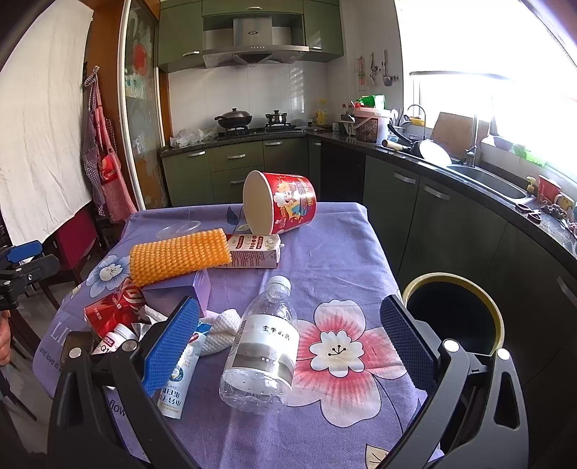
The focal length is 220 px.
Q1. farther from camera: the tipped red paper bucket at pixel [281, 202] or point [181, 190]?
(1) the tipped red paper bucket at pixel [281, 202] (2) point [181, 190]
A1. (2)

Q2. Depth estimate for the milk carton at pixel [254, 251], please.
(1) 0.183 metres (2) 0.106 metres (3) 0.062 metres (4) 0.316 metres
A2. (4)

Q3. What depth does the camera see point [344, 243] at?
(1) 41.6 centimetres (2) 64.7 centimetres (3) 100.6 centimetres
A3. (1)

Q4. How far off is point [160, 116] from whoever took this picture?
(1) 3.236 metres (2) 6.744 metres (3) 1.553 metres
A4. (3)

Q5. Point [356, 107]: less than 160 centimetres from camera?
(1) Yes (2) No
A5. (1)

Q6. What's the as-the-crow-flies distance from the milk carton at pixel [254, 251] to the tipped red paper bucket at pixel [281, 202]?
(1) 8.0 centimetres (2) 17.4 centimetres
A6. (1)

